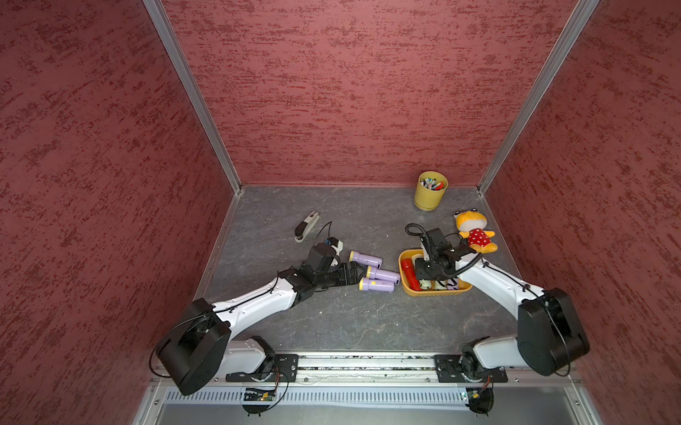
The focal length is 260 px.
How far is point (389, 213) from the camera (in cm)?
114.0
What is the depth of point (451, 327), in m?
0.838
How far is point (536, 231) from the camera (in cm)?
92.8
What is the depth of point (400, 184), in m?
1.271
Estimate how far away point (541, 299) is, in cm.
46.6
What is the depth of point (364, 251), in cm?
101.5
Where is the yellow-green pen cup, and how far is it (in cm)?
(430, 188), 105.1 cm
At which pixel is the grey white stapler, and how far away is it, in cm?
(311, 219), 105.9 cm
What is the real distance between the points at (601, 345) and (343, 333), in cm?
70.4
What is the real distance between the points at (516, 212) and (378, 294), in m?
0.647
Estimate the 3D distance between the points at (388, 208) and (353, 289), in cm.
41.2
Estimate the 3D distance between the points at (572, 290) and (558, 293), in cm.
44.5
